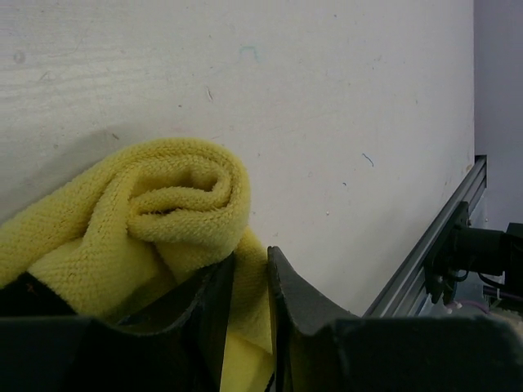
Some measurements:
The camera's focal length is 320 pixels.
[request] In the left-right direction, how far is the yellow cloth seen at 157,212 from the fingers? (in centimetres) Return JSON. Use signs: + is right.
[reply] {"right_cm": -2.9}
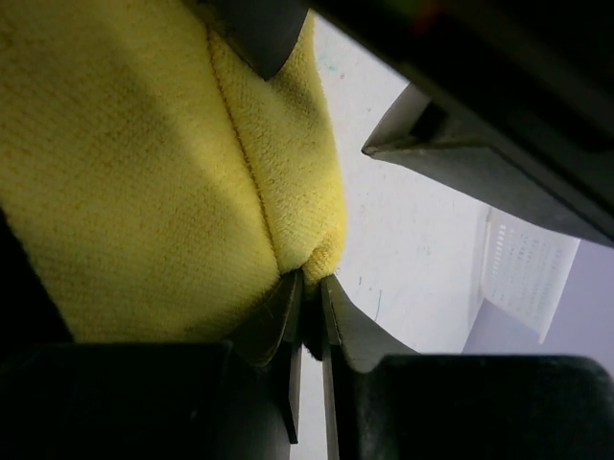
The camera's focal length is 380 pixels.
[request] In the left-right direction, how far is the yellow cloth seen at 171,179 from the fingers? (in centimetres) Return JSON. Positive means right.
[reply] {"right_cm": -3.2}
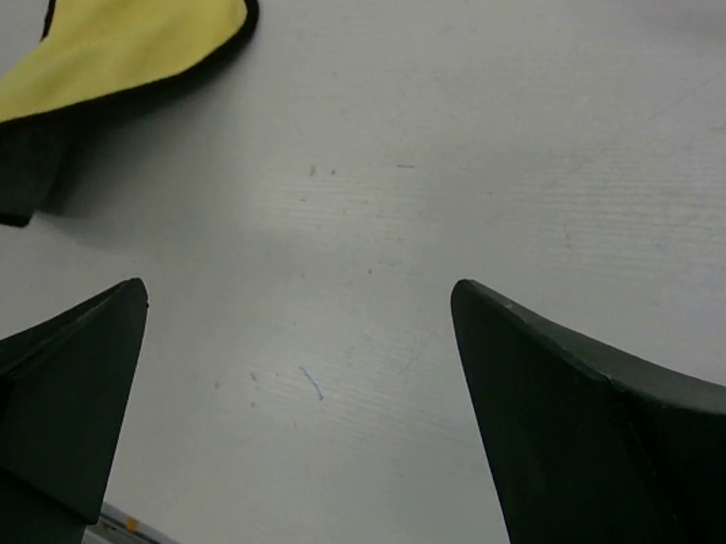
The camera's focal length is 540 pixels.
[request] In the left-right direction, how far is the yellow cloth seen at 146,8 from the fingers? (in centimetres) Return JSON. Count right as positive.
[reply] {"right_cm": -11.9}
